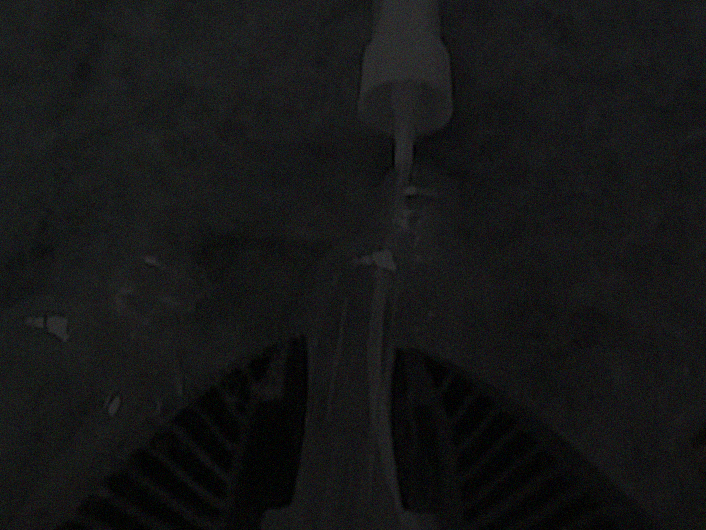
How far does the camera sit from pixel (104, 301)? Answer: 23.3 centimetres.
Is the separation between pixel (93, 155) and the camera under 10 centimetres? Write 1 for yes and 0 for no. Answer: 0
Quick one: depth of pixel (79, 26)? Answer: 26.3 centimetres.
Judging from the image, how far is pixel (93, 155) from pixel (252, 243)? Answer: 4.4 centimetres.
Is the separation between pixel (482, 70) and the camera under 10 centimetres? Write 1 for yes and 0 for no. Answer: 0
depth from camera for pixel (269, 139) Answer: 25.1 centimetres.
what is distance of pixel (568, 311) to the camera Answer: 23.4 centimetres.
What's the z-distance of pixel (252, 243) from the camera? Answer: 24.0 centimetres.
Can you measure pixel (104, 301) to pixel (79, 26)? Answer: 7.6 centimetres.
